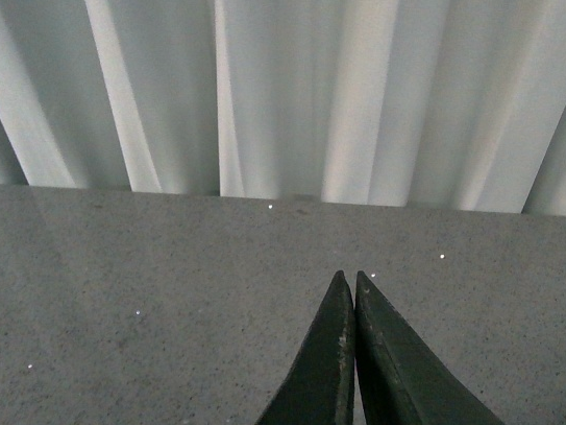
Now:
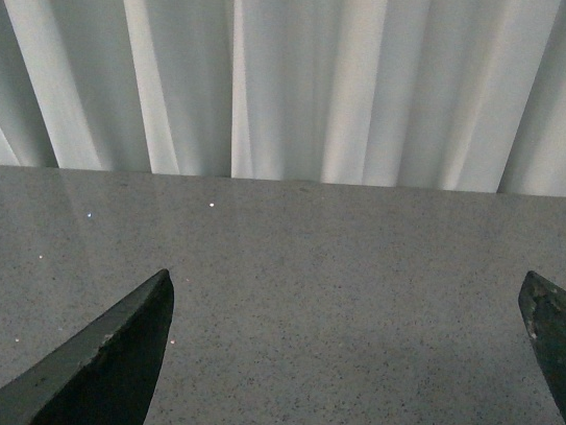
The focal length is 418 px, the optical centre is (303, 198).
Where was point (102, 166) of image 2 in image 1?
[76, 183]
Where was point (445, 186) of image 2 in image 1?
[463, 205]
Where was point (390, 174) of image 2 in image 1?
[400, 193]
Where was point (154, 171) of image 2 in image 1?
[134, 189]
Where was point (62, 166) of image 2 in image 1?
[31, 183]
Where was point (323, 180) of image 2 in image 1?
[324, 198]
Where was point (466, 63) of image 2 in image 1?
[492, 68]
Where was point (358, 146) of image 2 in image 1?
[363, 163]
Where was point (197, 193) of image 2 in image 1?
[180, 217]
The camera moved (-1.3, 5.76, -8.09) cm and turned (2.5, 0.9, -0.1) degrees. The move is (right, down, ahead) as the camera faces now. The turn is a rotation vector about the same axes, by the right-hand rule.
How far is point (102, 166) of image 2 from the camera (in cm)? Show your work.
Same point in image 1: (76, 183)
Lens distortion: small
Corrected for the turn = (76, 183) rotated by (-2.5, -0.9, 0.1) degrees = (68, 201)
Shift in y = 201 - 166 = 35 px
Pixels from centre = 201 - 198 = 3 px
Depth = (focal length × move down - pixels from centre × move ahead) / shift = (418 × 5.76 - 3 × (-8.09)) / 35 = (2407.68 - (-24.27)) / 35 = 2431.95 / 35 = 69.5 cm
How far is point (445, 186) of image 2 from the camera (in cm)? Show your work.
Same point in image 1: (463, 205)
Lens distortion: small
Corrected for the turn = (463, 205) rotated by (-2.5, -0.9, 0.1) degrees = (456, 223)
Shift in y = 223 - 186 = 37 px
Pixels from centre = 223 - 198 = 25 px
Depth = (focal length × move down - pixels from centre × move ahead) / shift = (418 × 5.76 - 25 × (-8.09)) / 37 = (2407.68 - (-202.25)) / 37 = 2609.93 / 37 = 70.5 cm
